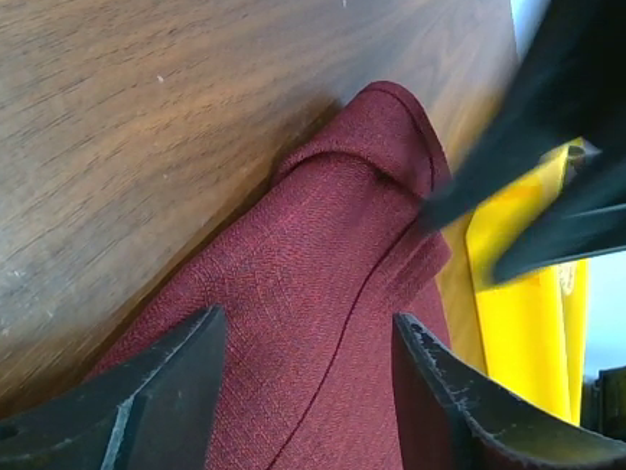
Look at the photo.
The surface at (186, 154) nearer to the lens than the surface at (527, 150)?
Yes

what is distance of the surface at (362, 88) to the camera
~9.2 in

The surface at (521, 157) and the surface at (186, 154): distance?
~4.8 in

